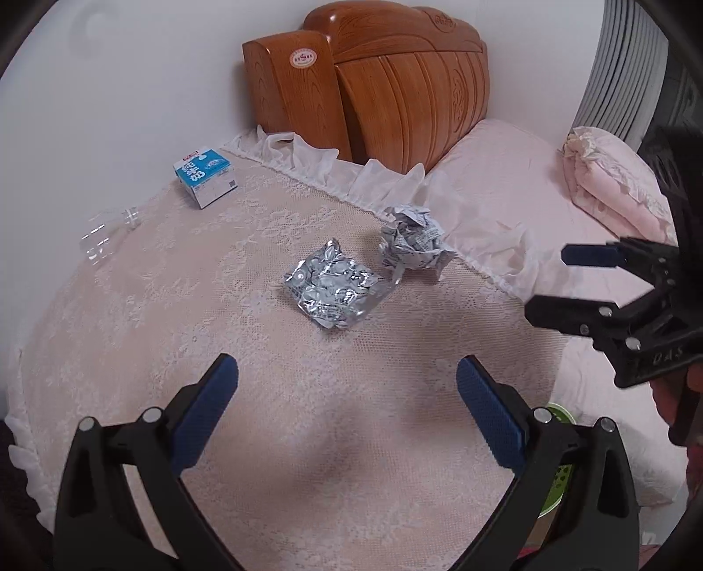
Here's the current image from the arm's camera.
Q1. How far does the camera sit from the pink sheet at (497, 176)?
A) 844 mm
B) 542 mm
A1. A) 844 mm

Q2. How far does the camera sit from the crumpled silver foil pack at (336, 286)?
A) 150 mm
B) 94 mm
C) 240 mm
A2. C) 240 mm

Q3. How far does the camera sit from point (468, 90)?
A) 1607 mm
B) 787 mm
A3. B) 787 mm

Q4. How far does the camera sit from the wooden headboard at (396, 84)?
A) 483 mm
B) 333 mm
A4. A) 483 mm

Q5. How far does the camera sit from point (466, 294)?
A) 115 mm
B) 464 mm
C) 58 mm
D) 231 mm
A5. D) 231 mm

